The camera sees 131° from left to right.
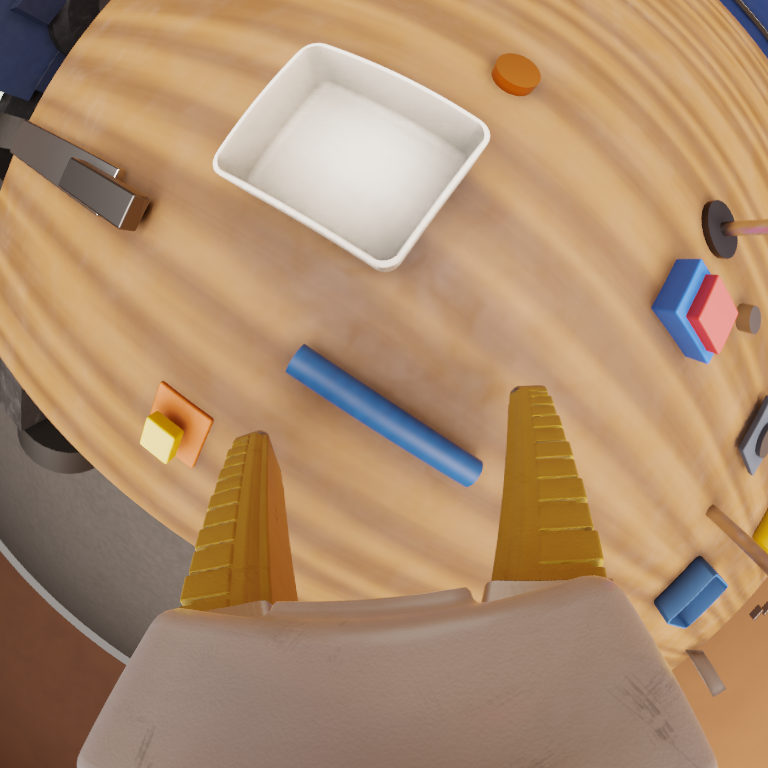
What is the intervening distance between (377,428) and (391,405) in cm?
1.5

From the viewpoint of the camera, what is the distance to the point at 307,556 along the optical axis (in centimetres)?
24.3

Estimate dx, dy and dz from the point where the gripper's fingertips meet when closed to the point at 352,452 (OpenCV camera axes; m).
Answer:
(-0.024, 0.019, 0.048)

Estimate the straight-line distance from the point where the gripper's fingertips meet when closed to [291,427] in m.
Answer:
0.08

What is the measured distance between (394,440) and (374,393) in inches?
1.16

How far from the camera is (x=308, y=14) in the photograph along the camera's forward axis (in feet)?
0.42

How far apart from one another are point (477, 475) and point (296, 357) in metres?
0.13

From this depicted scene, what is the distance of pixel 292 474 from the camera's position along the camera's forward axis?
0.22 meters

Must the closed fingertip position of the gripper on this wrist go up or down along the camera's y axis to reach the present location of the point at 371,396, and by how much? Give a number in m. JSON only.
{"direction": "up", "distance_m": 0.019}

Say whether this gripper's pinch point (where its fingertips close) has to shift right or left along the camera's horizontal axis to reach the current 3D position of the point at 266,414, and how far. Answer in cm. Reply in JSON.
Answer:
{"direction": "left", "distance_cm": 7.9}

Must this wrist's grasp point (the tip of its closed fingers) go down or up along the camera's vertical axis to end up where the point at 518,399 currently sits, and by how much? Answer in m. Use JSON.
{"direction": "up", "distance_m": 0.019}

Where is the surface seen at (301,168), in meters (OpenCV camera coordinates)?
(-0.048, -0.125, 0.163)

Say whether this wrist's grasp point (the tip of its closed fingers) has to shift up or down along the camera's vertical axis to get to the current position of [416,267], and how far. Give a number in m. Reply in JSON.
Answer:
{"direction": "up", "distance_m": 0.092}

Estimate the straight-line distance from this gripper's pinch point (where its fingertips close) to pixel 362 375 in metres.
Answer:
0.05

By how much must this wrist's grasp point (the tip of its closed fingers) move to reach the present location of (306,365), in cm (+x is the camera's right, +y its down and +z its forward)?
(-4.5, -3.6, 1.2)

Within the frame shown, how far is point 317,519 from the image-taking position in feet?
0.76

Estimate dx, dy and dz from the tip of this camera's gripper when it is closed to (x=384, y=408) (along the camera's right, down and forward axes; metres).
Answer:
(-0.003, -0.012, 0.019)

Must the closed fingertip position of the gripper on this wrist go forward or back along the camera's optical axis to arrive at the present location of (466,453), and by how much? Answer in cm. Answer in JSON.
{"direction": "forward", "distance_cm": 3.1}

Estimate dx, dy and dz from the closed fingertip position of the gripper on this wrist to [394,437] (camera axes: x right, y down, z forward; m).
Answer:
(0.003, 0.005, 0.022)

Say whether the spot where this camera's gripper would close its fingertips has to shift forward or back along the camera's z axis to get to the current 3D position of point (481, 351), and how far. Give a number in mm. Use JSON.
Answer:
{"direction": "forward", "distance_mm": 28}
